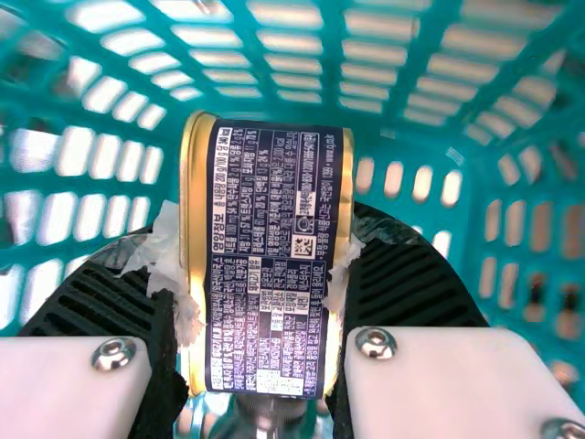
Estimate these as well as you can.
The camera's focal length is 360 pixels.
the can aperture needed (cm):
5
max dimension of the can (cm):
8
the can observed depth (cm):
10
